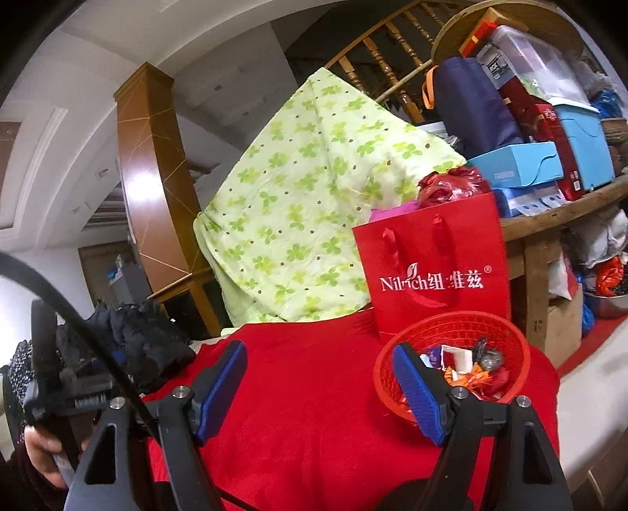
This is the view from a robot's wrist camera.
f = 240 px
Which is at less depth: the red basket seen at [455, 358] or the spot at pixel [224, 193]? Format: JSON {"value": "red basket seen at [455, 358]"}
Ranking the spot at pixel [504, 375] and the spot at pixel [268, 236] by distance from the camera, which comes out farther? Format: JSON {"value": "spot at pixel [268, 236]"}
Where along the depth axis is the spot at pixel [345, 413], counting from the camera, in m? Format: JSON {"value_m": 0.438}
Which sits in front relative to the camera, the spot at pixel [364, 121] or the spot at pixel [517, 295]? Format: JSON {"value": "spot at pixel [517, 295]"}
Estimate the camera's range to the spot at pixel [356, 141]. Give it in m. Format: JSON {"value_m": 0.911}
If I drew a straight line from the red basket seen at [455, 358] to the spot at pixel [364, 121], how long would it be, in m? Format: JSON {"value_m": 1.032}
